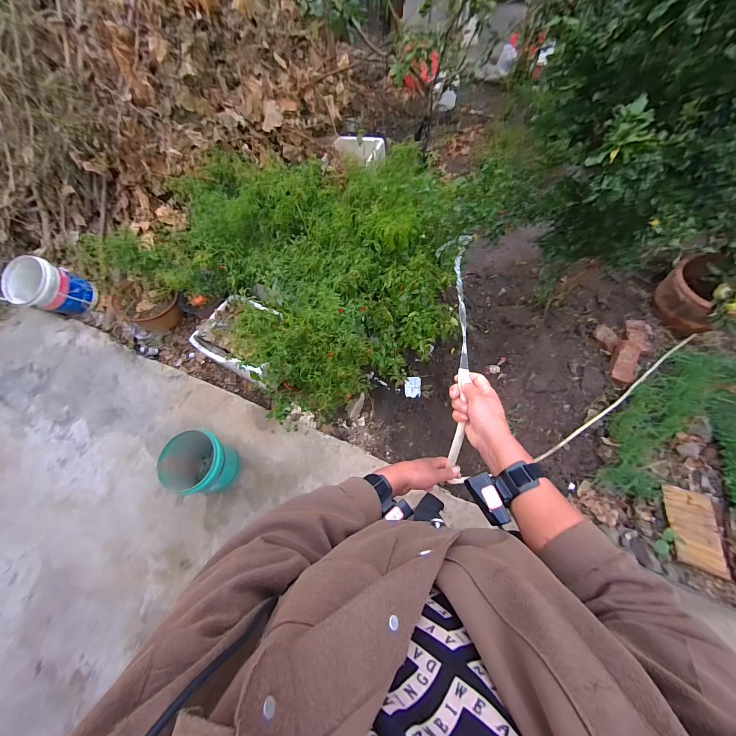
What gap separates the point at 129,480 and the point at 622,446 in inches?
95.79

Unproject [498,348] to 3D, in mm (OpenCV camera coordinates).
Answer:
(762, -114, 1817)

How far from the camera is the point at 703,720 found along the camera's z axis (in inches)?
7.69

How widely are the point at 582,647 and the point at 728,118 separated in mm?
1047

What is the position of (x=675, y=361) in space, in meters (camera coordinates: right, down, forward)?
(1.670, -0.035, 1.692)

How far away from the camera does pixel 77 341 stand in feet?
6.368

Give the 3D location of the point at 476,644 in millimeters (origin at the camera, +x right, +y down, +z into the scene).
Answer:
(74, 187, 211)

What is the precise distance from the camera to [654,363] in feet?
5.691

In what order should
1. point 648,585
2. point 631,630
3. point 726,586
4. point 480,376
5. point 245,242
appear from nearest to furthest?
point 631,630 < point 648,585 < point 480,376 < point 726,586 < point 245,242

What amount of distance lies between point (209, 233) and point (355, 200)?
0.893 metres

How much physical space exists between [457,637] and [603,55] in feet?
3.711

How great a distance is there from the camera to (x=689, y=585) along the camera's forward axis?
1218 mm

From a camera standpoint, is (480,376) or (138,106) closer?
(480,376)

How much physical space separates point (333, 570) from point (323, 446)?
1.304 meters

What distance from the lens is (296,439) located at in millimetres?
1566

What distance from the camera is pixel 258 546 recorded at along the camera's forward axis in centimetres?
33.2

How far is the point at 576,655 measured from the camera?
195 mm

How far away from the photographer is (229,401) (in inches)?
65.73

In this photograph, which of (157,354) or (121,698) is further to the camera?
(157,354)

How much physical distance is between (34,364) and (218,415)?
1.306 m

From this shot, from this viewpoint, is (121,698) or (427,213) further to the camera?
(427,213)

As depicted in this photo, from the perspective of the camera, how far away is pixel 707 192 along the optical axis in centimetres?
88.3

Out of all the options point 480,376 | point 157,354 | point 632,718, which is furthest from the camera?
point 157,354
